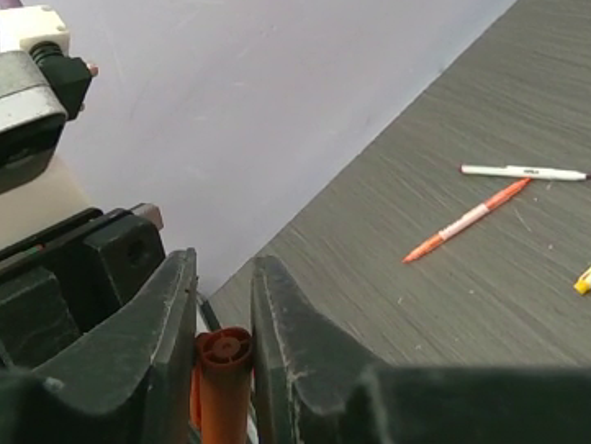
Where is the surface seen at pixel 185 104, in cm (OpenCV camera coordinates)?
(-12.9, -13.9, 74.2)

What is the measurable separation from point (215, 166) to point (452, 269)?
13.02 inches

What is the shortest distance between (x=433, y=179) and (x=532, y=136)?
0.341 feet

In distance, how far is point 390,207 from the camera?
0.691 meters

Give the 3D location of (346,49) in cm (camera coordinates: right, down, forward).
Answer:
(6.2, -21.2, 79.2)

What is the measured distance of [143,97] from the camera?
72.0 centimetres

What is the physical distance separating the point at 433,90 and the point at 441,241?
0.754 ft

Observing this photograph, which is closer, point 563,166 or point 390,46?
point 563,166

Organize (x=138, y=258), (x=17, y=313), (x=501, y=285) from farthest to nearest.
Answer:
1. (x=501, y=285)
2. (x=138, y=258)
3. (x=17, y=313)

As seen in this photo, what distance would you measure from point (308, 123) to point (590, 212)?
1.215 ft

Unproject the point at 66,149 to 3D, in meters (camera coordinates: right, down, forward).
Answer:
(-0.262, -0.082, 0.711)

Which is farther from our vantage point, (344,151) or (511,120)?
(344,151)

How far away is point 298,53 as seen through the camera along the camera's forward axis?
2.525 feet

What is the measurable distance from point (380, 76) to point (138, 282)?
0.681 meters

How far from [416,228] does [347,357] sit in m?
0.572

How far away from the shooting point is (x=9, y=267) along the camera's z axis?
0.180 meters

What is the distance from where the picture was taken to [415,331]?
0.575 metres

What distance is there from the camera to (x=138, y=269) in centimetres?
19.6

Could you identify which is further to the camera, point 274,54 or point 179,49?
point 274,54

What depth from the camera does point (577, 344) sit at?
1.585 ft

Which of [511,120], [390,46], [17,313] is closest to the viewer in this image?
[17,313]

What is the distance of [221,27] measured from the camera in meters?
0.719

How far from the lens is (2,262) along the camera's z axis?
18.4 cm
